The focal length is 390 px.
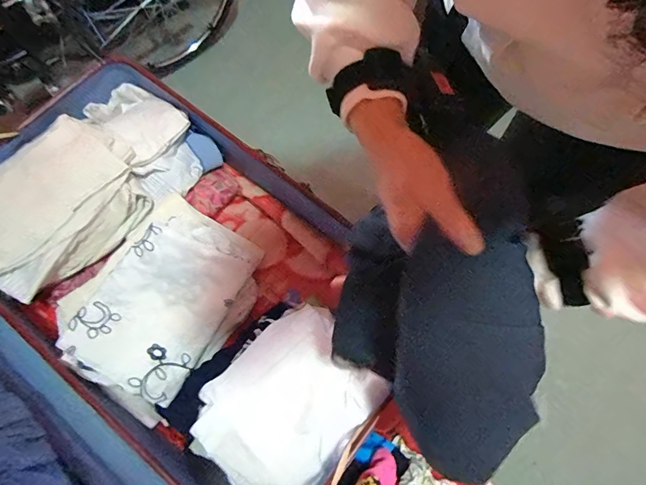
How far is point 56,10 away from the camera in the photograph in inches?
43.45

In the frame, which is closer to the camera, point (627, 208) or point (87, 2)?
point (627, 208)

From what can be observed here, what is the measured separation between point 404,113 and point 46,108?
66.0 centimetres

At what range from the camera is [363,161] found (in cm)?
147.5

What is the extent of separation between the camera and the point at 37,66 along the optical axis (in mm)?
1217

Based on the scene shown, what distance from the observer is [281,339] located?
593mm

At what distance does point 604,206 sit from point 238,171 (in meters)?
0.604

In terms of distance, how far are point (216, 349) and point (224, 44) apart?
1295mm

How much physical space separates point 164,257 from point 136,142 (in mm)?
213

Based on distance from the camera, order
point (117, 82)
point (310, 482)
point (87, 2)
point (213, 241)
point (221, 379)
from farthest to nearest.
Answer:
1. point (87, 2)
2. point (117, 82)
3. point (213, 241)
4. point (221, 379)
5. point (310, 482)

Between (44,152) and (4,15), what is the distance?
0.705 m

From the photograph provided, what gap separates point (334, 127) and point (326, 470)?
128.4cm

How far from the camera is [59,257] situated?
0.610 metres

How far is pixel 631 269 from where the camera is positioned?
0.316 meters

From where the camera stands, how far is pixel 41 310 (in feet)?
2.232

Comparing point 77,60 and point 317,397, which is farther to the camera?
point 77,60

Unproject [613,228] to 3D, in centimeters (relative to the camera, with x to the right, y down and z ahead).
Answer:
(24.5, -1.1, 33.1)

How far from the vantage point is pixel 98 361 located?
1.873ft

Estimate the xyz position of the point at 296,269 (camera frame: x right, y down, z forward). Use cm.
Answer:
(-5.0, 5.1, 72.6)

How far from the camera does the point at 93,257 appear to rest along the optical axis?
25.97 inches

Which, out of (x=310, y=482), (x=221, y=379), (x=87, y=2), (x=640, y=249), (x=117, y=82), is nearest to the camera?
(x=640, y=249)

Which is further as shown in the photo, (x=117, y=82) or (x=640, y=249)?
(x=117, y=82)

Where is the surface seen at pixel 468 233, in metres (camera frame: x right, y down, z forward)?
(0.102, -0.006, 0.276)
